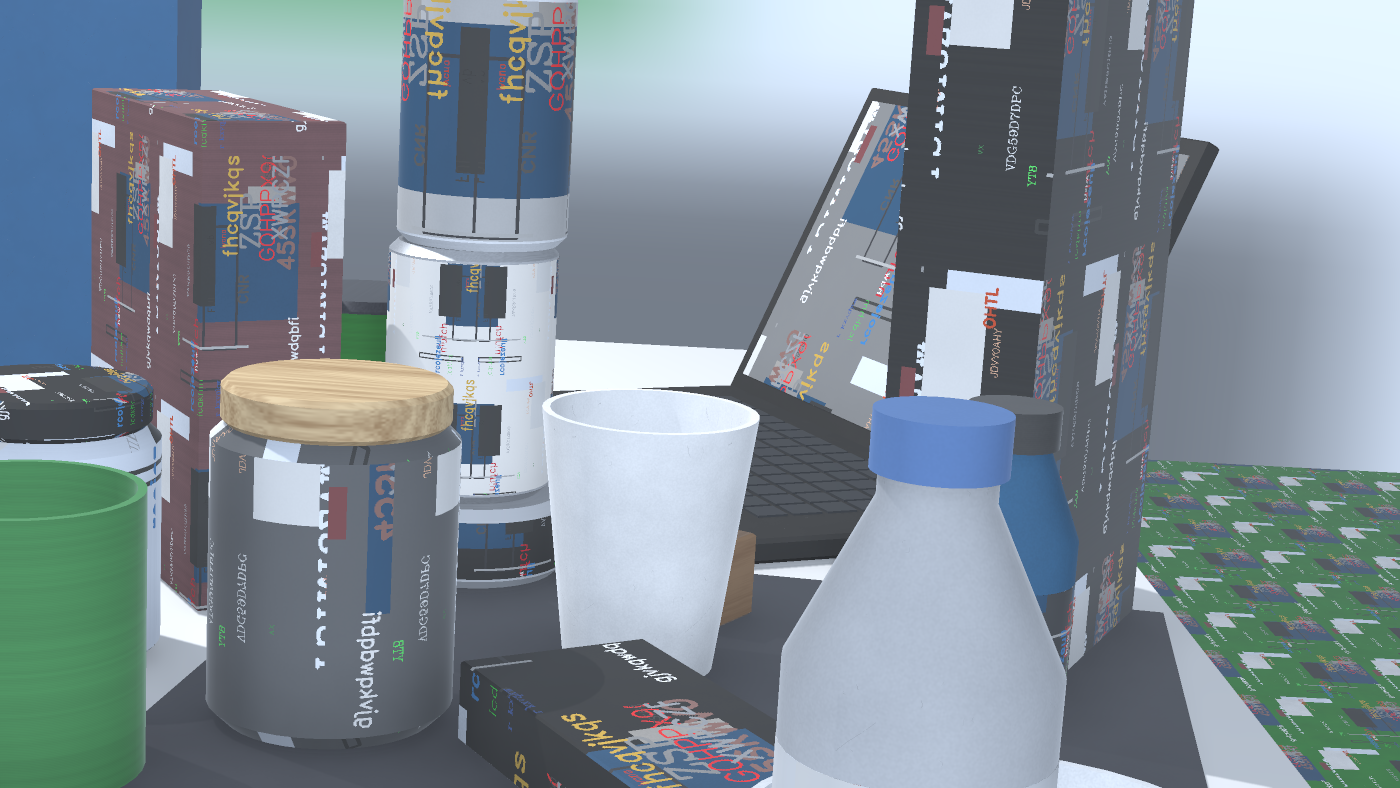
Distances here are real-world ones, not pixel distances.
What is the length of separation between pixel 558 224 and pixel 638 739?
1.011 feet

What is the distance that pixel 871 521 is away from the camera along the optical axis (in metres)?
0.454

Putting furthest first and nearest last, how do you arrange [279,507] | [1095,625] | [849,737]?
[1095,625] > [279,507] > [849,737]

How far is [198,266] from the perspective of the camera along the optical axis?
0.855 meters

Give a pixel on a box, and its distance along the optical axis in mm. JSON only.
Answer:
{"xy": [209, 268], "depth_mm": 855}

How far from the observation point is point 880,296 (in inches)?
49.12

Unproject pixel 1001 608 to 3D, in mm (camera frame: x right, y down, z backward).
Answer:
(62, 44, -445)

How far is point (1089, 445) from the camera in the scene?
852 millimetres

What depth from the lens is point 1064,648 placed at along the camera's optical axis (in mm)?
693

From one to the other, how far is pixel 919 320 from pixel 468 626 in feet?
0.765

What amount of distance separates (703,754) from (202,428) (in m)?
0.293

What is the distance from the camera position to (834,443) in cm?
120.5

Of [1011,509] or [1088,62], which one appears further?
[1088,62]

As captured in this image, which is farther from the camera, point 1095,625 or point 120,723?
point 1095,625

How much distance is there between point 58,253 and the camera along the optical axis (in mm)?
2956

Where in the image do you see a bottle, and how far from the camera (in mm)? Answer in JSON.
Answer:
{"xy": [925, 625], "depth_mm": 440}

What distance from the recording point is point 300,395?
723mm

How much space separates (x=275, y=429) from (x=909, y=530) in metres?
0.328

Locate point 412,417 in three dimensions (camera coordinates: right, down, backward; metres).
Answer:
(-0.096, 0.008, -0.728)
